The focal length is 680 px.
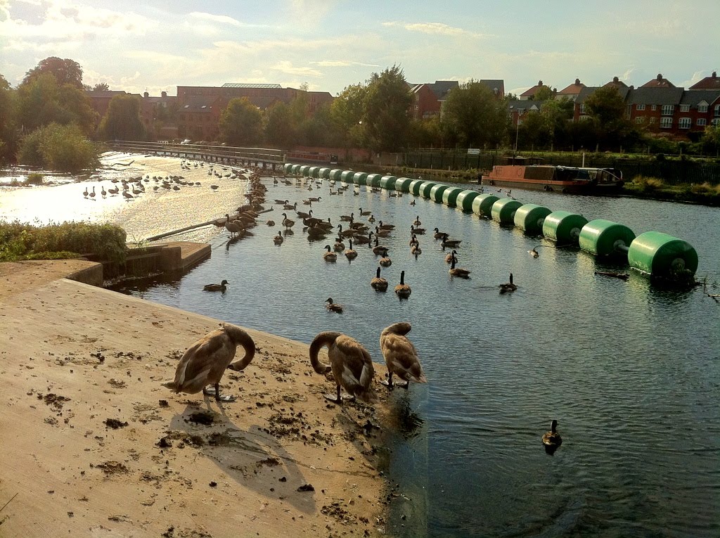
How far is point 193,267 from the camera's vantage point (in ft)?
86.1

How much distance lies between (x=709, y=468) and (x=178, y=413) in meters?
8.64

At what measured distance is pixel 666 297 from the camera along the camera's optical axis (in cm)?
2389

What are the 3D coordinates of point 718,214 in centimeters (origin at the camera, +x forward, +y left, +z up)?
(5000, -2634, 398)

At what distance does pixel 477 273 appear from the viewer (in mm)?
27188

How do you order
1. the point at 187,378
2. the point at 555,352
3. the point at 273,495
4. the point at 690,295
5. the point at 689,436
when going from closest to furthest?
1. the point at 273,495
2. the point at 187,378
3. the point at 689,436
4. the point at 555,352
5. the point at 690,295

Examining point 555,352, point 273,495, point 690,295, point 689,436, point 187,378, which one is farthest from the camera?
point 690,295

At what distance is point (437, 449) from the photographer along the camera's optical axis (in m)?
11.2

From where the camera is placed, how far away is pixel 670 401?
14.2 metres

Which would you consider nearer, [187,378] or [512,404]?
[187,378]

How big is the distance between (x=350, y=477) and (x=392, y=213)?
40.5 metres

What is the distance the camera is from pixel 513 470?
10.8 metres

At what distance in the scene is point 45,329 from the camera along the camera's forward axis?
13008 mm

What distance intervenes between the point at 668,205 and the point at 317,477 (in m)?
53.9

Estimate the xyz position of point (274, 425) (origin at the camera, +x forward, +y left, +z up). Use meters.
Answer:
(10.11, 1.27, -2.32)

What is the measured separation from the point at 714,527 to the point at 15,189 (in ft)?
189

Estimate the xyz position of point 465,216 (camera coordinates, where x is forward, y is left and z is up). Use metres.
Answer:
(48.47, -7.54, 3.76)

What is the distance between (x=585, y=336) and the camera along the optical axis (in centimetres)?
1875

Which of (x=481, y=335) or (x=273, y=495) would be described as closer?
(x=273, y=495)

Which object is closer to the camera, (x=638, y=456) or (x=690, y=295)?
(x=638, y=456)

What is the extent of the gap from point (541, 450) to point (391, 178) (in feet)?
200

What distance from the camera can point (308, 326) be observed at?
18438mm

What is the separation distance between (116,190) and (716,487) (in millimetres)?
51556
